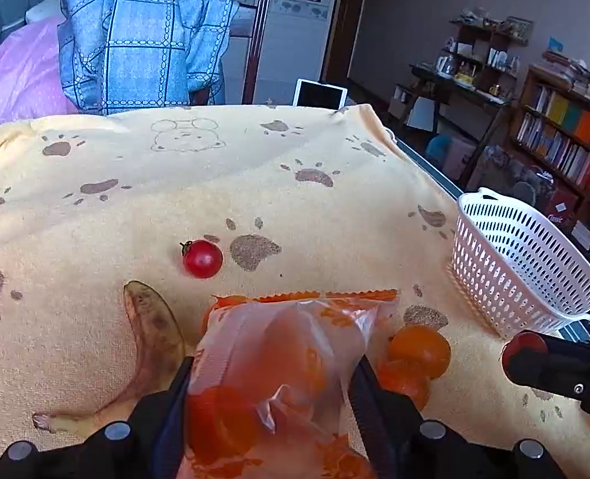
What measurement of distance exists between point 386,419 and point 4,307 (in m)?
0.265

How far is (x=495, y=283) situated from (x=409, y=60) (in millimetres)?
4020

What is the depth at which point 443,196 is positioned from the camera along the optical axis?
456 mm

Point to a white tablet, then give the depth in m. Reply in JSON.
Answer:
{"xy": [321, 93], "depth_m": 1.451}

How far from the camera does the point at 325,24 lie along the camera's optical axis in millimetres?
3216

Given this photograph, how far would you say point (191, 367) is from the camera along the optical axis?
104 millimetres

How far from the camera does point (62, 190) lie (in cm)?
30.4

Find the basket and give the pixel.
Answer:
(522, 268)

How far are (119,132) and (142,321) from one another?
0.340 m

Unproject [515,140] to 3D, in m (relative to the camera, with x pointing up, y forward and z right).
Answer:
(0.721, 2.004, 1.529)

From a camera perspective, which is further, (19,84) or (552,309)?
(19,84)

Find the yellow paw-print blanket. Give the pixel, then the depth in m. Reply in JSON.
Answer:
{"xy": [108, 217], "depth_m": 0.276}

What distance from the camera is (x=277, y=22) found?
313.6 centimetres

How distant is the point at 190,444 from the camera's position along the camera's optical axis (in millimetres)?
86

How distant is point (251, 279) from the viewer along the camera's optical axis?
0.268 m

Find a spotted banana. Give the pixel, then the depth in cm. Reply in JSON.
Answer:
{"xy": [154, 337], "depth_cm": 18.2}

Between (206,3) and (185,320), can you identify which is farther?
(206,3)

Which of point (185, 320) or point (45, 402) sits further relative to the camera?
point (185, 320)

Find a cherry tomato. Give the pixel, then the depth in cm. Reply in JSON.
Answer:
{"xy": [202, 259], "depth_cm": 24.7}

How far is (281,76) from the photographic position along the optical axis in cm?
348.5

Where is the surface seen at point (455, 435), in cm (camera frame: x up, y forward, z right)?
(-4.7, 6.9, 4.0)

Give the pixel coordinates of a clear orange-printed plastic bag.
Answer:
[284,354]

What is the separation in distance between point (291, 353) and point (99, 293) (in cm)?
18.5
